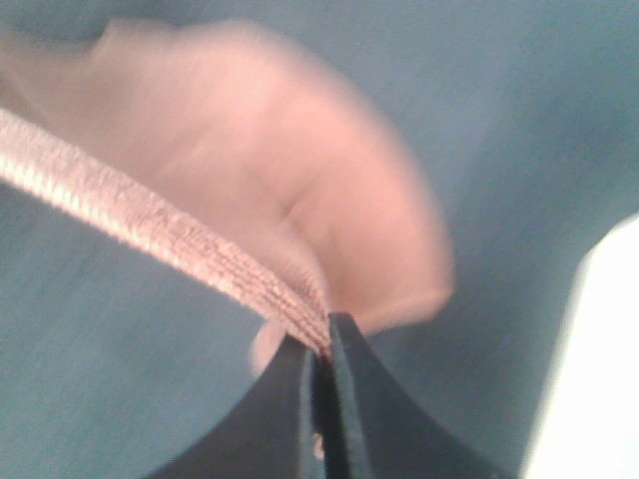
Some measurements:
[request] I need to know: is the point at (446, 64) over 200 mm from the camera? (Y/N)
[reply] Y
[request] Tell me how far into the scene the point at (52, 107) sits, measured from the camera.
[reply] 316 mm
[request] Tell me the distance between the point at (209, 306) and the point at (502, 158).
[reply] 210 mm
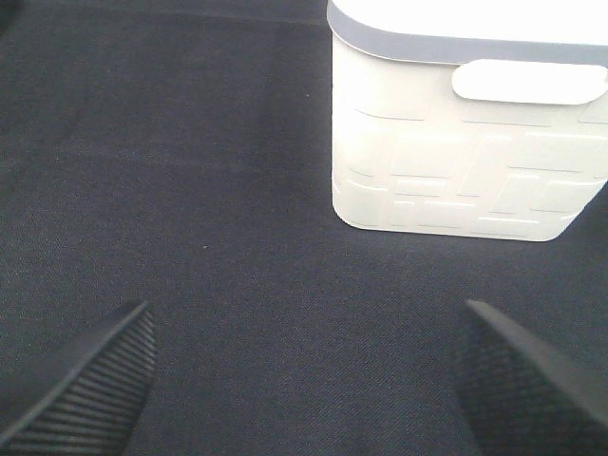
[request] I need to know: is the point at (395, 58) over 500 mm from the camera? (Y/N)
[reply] N
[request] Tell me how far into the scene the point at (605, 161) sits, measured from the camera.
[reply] 332 mm
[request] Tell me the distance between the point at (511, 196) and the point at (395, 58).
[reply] 166 mm
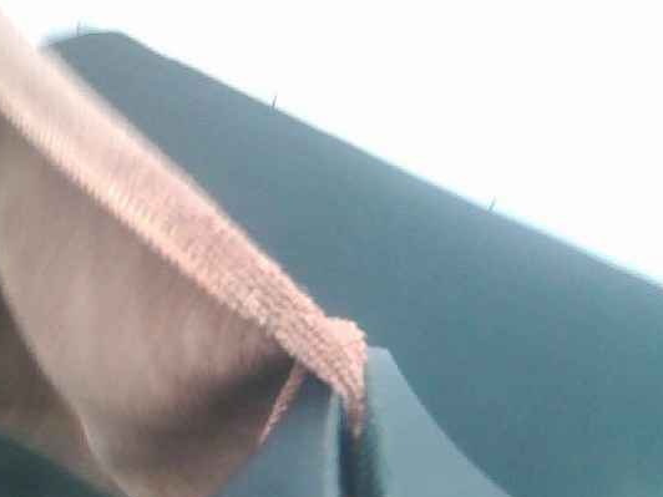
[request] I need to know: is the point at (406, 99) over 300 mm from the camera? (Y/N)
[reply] Y
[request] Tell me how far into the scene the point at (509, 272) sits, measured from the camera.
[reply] 544 mm
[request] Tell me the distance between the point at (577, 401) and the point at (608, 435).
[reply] 29 mm
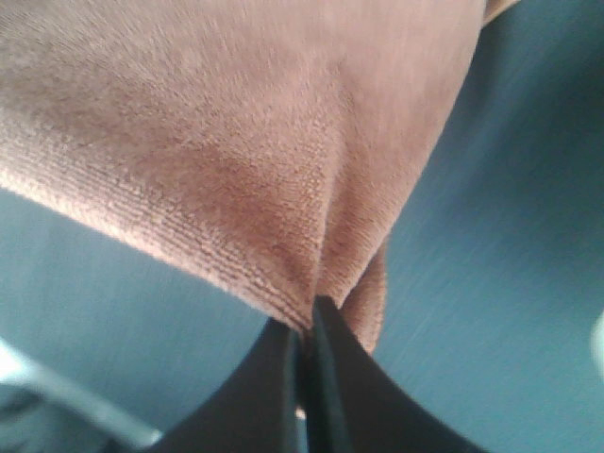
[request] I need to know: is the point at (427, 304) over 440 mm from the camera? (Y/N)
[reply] N
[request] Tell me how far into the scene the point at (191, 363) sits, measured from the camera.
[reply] 312 mm
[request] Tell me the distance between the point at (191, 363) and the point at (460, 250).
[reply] 187 mm
